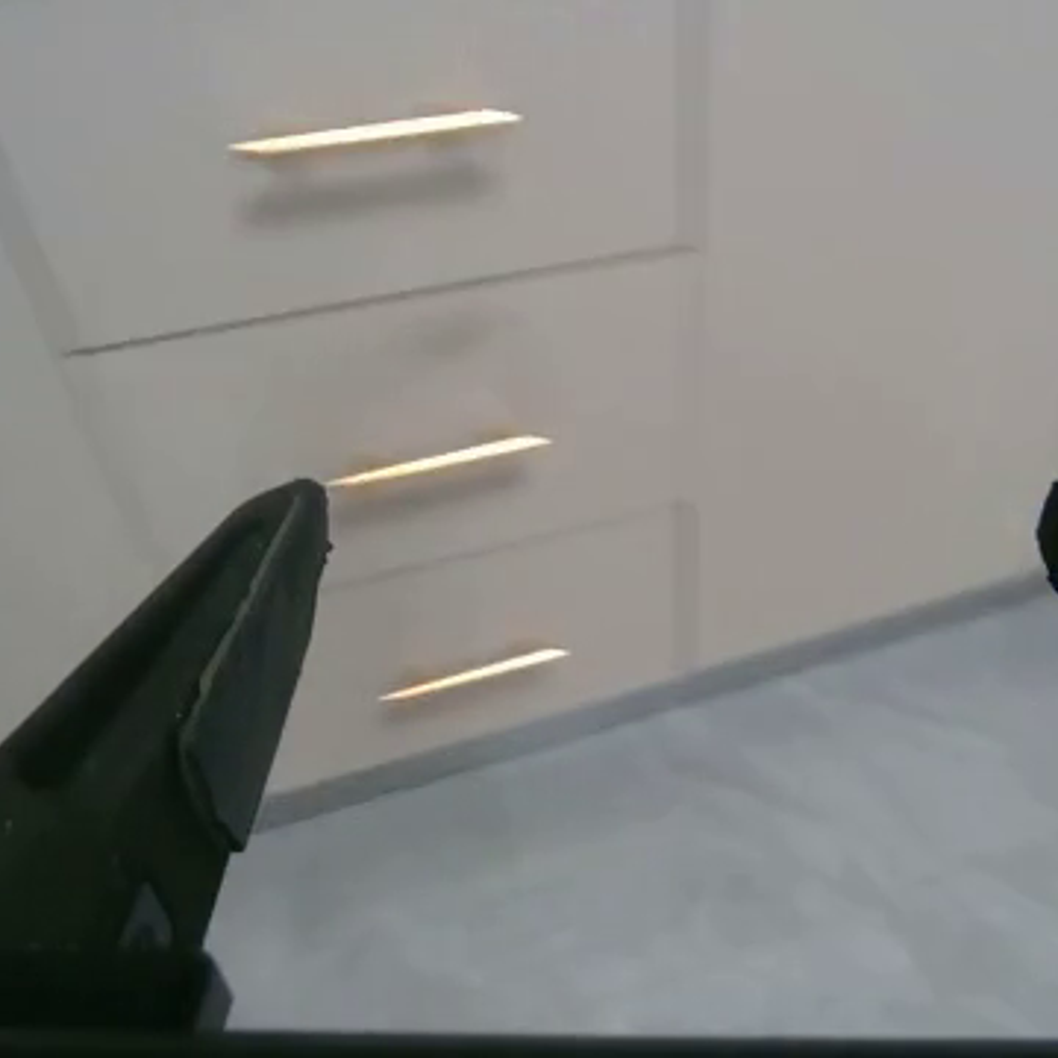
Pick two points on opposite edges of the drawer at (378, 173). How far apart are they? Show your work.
Real size ~ 35.4 cm
Endpoints: (13, 173), (674, 173)
Apparent size = 674 - 13 = 661 px
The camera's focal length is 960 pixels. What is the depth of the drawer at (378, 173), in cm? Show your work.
Depth = focal length * real size / apparent size = 960 * 35.4 / 661 = 51.4 cm
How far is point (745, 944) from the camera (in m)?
0.78
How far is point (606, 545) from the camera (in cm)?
73.7
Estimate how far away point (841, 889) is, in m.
0.82
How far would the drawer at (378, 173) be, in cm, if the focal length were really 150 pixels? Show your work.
Depth = focal length * real size / apparent size = 150 * 35.4 / 661 = 8.0 cm
